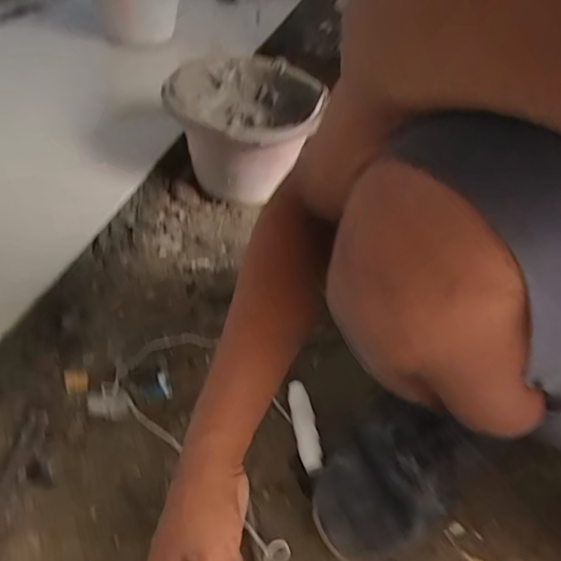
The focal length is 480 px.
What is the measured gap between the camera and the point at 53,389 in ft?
1.687

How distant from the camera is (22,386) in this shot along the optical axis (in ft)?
1.647

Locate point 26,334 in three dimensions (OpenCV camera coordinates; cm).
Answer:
(-28.0, 5.9, 52.8)

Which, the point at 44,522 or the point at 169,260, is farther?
the point at 169,260

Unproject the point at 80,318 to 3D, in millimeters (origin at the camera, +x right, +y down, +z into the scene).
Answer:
(-241, 46, 577)

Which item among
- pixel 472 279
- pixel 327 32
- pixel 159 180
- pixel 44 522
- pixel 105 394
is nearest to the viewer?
pixel 472 279

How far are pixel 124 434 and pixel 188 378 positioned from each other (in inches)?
3.62

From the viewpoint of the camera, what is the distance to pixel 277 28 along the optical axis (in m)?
1.451

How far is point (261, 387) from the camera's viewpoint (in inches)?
15.05

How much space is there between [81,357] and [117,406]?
0.082 m

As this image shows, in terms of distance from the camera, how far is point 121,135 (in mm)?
1011

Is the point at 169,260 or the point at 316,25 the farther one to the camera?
the point at 316,25

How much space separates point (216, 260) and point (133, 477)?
33.0 centimetres

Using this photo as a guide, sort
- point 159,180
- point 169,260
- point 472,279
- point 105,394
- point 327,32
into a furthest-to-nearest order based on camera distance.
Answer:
point 327,32 → point 159,180 → point 169,260 → point 105,394 → point 472,279

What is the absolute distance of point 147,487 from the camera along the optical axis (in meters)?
0.455

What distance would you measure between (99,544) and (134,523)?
32 millimetres

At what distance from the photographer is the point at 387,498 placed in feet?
1.412

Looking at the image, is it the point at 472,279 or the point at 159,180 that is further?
the point at 159,180

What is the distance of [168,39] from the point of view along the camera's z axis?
1.251 m

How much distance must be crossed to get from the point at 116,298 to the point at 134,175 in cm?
68.3

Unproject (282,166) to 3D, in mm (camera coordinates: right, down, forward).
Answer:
(3, -186, 781)

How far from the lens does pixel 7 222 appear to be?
116.4 centimetres

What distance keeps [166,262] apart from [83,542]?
36.7 cm
